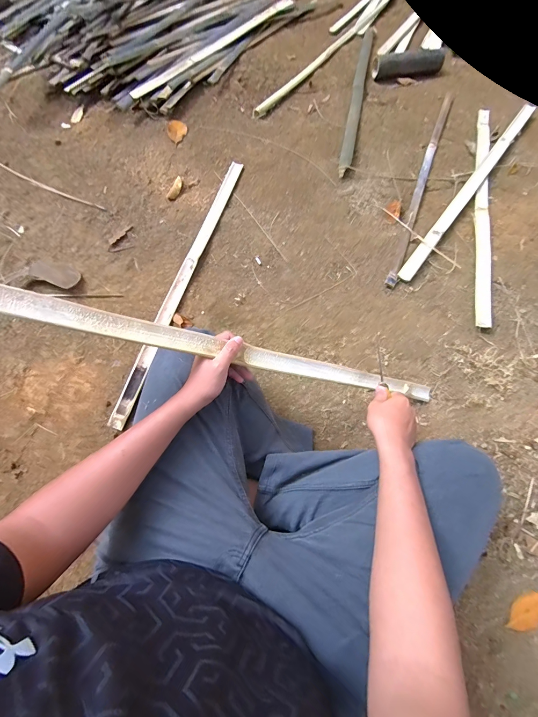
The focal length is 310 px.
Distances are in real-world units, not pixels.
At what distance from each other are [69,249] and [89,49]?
0.82 meters

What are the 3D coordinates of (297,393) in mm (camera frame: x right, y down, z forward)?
(69, 83, 753)

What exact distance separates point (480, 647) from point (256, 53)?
6.412 ft

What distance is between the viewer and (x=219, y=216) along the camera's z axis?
972mm

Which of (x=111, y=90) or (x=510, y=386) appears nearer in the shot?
(x=510, y=386)

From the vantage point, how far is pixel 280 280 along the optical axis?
0.89 m

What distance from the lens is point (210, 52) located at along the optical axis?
1219 mm

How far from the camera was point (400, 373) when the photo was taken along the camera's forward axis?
0.77 m

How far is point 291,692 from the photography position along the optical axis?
262 millimetres

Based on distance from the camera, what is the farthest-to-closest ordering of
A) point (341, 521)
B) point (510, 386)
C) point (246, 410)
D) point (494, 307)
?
point (494, 307) > point (510, 386) > point (246, 410) > point (341, 521)

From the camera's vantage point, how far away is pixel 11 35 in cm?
141.2

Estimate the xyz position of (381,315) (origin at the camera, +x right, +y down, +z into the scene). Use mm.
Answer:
(294, -113, 818)

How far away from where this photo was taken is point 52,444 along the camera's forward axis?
2.475 feet

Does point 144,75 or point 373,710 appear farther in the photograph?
point 144,75

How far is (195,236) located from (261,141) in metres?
0.46

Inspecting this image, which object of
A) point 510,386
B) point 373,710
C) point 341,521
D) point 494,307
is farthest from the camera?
point 494,307

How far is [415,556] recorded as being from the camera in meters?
0.34

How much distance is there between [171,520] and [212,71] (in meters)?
1.52

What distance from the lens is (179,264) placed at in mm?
912

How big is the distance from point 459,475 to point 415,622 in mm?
205

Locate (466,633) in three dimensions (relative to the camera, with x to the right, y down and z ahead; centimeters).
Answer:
(37.4, 52.2, 59.3)

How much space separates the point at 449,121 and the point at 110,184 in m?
1.20
